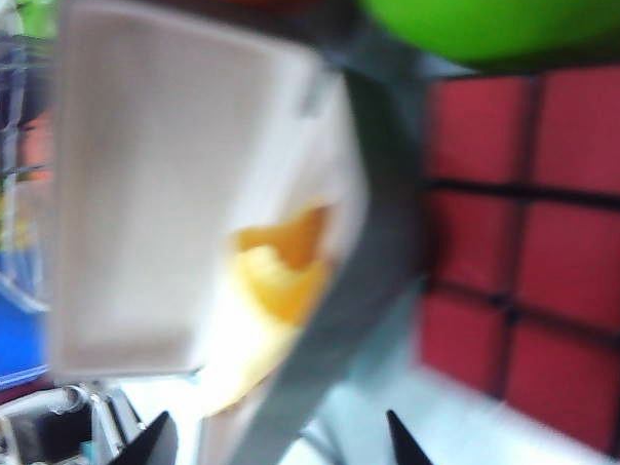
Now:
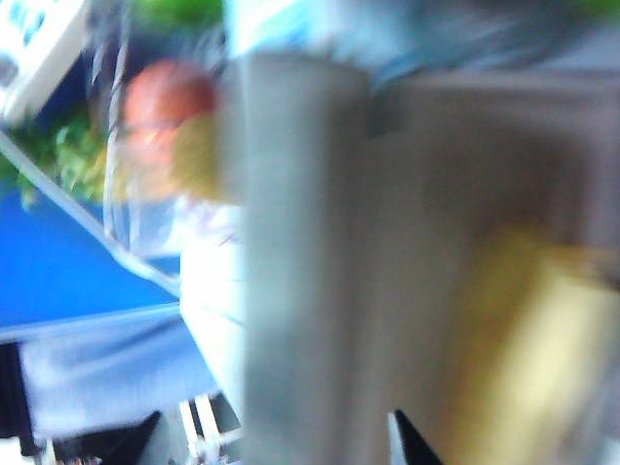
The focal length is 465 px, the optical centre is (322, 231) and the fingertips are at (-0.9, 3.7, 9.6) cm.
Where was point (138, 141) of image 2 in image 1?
[36, 181]
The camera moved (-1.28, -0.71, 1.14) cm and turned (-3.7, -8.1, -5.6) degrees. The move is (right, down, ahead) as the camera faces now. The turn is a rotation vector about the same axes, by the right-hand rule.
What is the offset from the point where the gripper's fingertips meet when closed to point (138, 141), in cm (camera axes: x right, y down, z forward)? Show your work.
Same point in image 1: (36, 181)
Lens distortion: small, but there's too little parallax to triangulate reliably
Depth ≈ 31.2 cm
Right of the camera = (x - centre x) × depth / focal length = (138 - 322) × 31.2 / 465 = -12.3 cm
Down from the camera = (y - centre y) × depth / focal length = (141 - 231) × 31.2 / 465 = -6.0 cm
From the fingertips = (right, down, depth) - fingertips = (-12.3, -6.0, 31.2) - (-0.9, 3.7, 9.6) = (-11.4, -9.7, 21.6) cm
Is that point where the fingertips would close? no
